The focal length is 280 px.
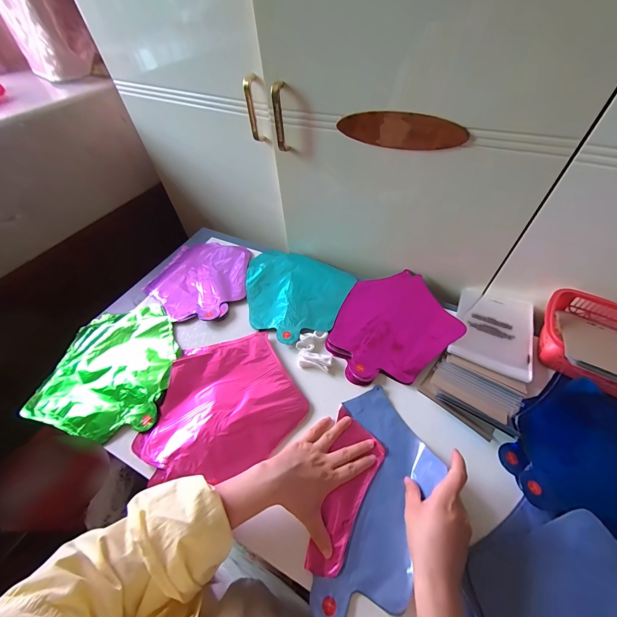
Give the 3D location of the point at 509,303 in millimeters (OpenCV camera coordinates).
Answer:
(402, -10, 561)

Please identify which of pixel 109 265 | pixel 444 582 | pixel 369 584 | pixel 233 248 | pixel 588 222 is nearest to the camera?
pixel 444 582

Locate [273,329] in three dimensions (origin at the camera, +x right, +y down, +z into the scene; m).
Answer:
(-0.069, 0.041, 0.545)

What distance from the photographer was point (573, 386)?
1.420 feet

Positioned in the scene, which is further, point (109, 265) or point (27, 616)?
point (109, 265)

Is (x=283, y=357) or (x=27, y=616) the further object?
(x=283, y=357)

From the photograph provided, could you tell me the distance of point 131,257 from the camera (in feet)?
2.952

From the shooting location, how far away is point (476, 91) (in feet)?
2.027

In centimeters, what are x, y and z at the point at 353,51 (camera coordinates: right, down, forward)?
(8.5, -48.9, 53.8)

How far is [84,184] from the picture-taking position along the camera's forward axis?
0.896m

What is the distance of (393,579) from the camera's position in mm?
321

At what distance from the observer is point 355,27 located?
519mm

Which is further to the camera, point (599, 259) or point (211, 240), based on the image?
point (211, 240)

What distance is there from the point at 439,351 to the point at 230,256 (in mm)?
513

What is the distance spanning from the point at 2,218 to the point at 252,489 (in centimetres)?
90.0

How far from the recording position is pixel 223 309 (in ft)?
1.910

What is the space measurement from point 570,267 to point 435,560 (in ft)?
1.748

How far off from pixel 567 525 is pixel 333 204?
631mm

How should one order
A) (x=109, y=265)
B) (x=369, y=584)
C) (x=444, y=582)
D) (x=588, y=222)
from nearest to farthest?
1. (x=444, y=582)
2. (x=369, y=584)
3. (x=588, y=222)
4. (x=109, y=265)

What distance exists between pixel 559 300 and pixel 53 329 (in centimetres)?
117.4

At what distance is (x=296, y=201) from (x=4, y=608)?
65.2 cm

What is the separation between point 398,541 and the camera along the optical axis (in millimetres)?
343

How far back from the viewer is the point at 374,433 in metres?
0.425
